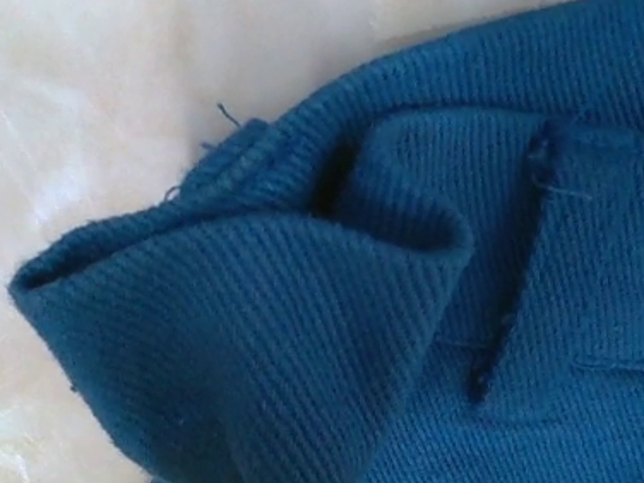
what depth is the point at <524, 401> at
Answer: I'd say 11.0 centimetres.
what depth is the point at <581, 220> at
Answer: I'd say 10.5 centimetres.
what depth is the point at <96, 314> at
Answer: I'd say 8.6 centimetres.
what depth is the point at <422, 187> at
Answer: I'd say 9.4 centimetres.
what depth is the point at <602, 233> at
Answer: I'd say 10.7 centimetres.
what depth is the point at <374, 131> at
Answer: I'd say 9.8 centimetres.
